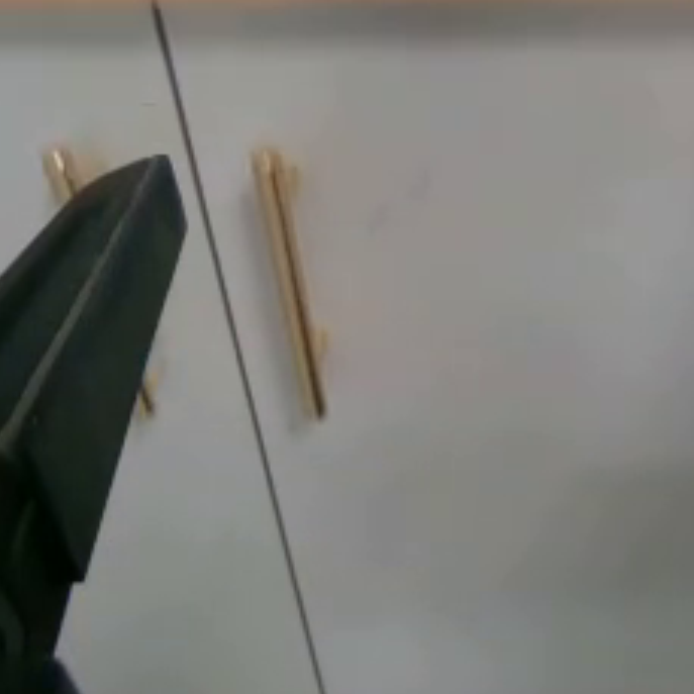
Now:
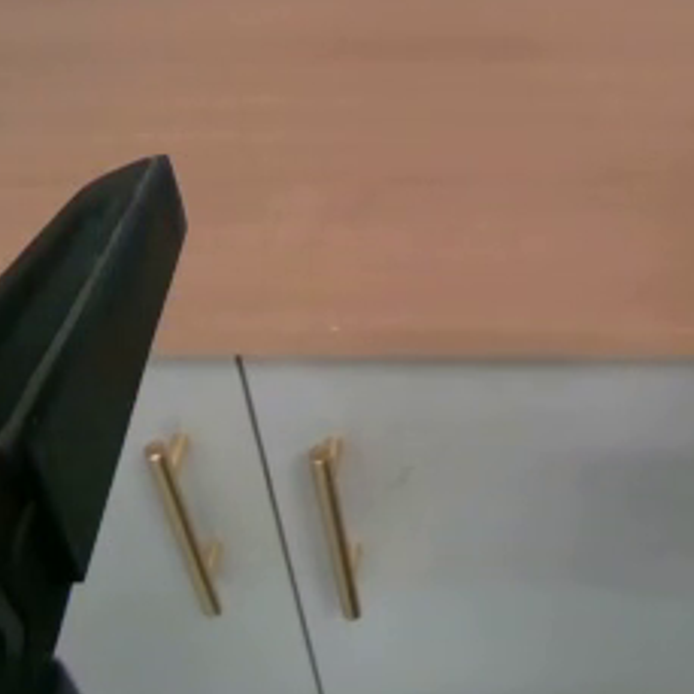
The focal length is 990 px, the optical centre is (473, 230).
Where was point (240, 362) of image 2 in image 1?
[158, 12]
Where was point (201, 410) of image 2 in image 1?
[116, 110]
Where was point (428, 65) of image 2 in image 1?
out of view
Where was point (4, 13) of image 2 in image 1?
out of view
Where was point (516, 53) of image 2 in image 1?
out of view
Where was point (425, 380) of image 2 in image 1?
[400, 47]
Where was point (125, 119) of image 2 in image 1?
out of view
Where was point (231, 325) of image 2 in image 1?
out of view
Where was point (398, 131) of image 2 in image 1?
out of view
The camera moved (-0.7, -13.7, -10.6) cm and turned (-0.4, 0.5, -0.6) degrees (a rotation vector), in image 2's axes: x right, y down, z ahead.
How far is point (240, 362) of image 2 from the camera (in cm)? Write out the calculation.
Same point in image 1: (158, 12)
Lens distortion: small
Without the rotation = (158, 12) rotated by (0.4, -0.5, 0.6) degrees = (150, 1)
Shift in y = 1 - 362 = -361 px
Pixels from centre = 1 - 230 = -229 px
Depth = (focal length * move down - pixels from centre * move ahead) / shift = (990 * (-13.7) - (-229) * (-10.6)) / (-361) = (-13563 - 2427.4) / (-361) = -15990.4 / (-361) = 44.3 cm
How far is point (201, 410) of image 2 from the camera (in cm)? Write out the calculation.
Same point in image 1: (116, 110)
Lens distortion: small
Without the rotation = (116, 110) rotated by (0.4, -0.5, 0.6) degrees = (107, 99)
Shift in y = 99 - 410 = -311 px
Pixels from centre = 99 - 230 = -131 px
Depth = (focal length * move down - pixels from centre * move ahead) / shift = (990 * (-13.7) - (-131) * (-10.6)) / (-311) = (-13563 - 1388.6) / (-311) = -14951.6 / (-311) = 48.1 cm
